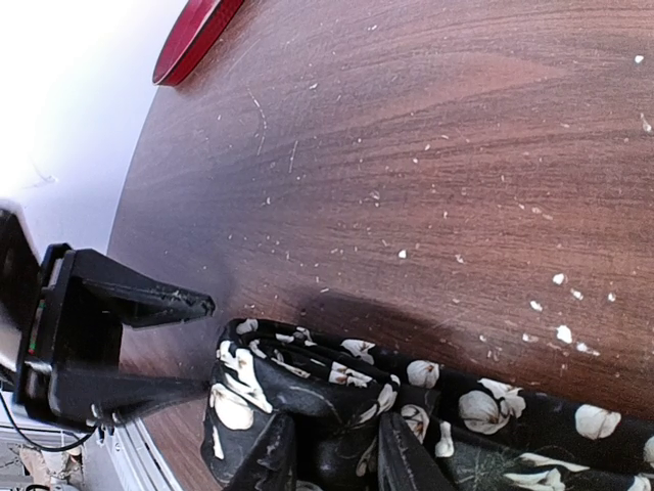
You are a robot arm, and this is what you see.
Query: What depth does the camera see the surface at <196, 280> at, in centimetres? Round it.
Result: 23 centimetres
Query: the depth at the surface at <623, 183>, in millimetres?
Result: 72 millimetres
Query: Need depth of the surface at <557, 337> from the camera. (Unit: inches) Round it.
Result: 3 inches
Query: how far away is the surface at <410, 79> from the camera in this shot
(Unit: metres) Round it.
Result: 0.14 metres
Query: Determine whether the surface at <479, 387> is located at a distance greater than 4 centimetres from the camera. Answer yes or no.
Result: yes
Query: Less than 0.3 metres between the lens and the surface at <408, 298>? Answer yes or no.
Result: yes
